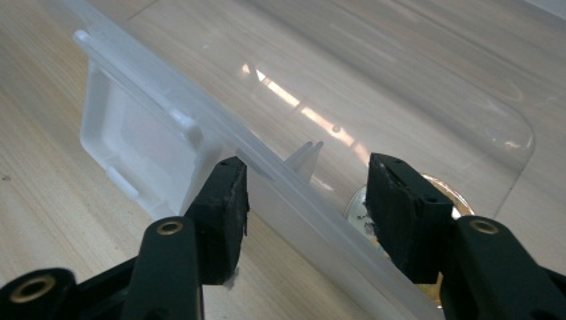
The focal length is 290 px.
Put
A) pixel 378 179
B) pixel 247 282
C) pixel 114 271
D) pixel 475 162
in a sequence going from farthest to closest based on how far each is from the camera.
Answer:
pixel 475 162
pixel 247 282
pixel 378 179
pixel 114 271

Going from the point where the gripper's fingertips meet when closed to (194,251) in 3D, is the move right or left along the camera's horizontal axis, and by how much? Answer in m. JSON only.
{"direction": "left", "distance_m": 0.027}

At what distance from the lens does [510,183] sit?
0.609ft

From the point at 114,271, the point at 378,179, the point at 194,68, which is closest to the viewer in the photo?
the point at 114,271

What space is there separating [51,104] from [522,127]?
0.34m

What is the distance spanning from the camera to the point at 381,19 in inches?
9.60

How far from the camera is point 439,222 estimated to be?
2.82 inches

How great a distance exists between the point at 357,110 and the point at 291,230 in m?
0.10

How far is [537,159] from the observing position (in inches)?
7.58

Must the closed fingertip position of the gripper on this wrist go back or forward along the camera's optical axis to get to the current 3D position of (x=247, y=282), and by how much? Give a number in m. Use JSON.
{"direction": "forward", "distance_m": 0.049}

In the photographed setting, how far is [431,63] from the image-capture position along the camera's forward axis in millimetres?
225

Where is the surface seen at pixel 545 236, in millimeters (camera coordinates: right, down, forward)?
(157, 46, 172)

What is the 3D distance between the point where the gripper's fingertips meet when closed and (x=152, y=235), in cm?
6.2

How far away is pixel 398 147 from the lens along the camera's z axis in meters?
0.20

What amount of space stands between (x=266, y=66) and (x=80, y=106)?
0.455 feet

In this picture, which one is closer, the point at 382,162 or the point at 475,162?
the point at 382,162

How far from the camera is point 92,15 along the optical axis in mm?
236

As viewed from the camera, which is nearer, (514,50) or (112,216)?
(112,216)

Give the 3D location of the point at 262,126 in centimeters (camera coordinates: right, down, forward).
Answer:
(-1.4, -2.3, 20.2)

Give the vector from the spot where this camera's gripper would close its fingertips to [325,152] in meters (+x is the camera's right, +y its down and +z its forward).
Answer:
(0.019, -0.011, 0.081)

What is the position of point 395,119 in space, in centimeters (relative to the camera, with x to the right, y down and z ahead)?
(8.0, -2.8, 20.4)

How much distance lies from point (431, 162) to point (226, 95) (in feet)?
0.49

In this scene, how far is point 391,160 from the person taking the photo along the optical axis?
0.10 m

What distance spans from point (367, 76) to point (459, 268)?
0.588ft

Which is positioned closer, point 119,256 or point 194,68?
point 119,256

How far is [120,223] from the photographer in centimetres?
17.4

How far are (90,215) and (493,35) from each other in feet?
1.07
